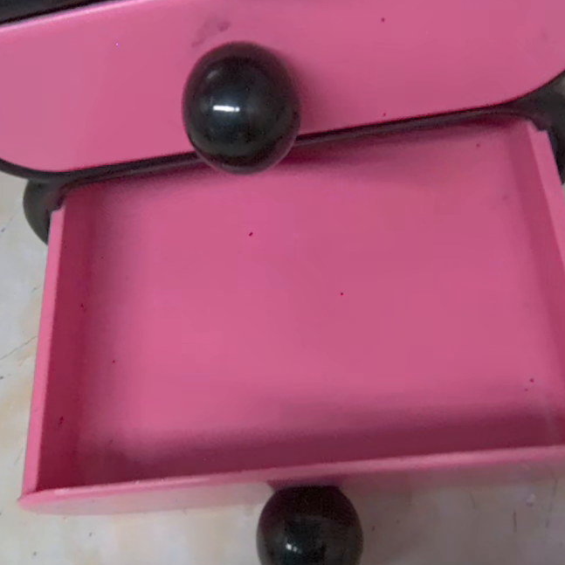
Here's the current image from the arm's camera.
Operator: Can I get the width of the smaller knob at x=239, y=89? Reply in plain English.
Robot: The real width of the smaller knob at x=239, y=89 is roughly 3.0 cm.
